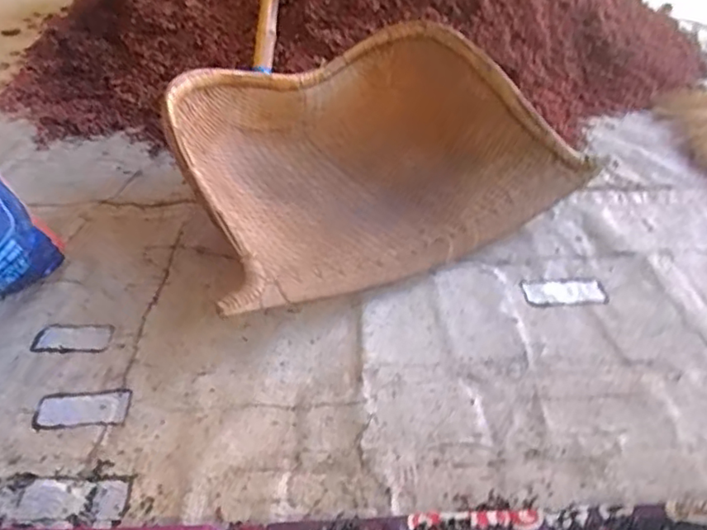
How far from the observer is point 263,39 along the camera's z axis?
134.5 centimetres

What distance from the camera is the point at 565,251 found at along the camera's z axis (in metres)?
0.969

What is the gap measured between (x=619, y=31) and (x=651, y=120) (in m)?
0.232

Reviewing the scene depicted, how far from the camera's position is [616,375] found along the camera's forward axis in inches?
29.88

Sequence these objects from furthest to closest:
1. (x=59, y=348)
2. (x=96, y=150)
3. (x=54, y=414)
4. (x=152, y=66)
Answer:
1. (x=152, y=66)
2. (x=96, y=150)
3. (x=59, y=348)
4. (x=54, y=414)

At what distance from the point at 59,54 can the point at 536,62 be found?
4.059 ft

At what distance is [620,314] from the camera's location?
2.755ft

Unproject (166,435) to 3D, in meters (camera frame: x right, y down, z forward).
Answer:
(-0.227, 0.206, 0.718)

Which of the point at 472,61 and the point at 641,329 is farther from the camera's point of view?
the point at 472,61

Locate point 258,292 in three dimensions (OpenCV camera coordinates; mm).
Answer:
(-129, 37, 800)

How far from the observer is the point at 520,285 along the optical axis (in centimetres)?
90.9

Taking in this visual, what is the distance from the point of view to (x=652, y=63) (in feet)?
4.341

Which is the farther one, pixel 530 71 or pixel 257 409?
pixel 530 71

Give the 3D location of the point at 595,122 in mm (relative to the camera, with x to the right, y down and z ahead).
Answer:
(526, -309, 1289)

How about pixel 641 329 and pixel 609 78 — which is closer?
pixel 641 329

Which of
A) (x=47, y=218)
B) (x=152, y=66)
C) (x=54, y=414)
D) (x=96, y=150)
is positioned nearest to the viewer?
(x=54, y=414)

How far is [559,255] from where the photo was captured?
960 millimetres

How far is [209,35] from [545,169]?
86.1 cm

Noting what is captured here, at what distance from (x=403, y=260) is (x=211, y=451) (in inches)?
16.38

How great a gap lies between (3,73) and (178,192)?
0.995 metres

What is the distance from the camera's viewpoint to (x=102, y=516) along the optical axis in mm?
638

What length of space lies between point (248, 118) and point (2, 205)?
49.6 centimetres

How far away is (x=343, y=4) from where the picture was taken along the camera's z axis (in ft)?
4.301
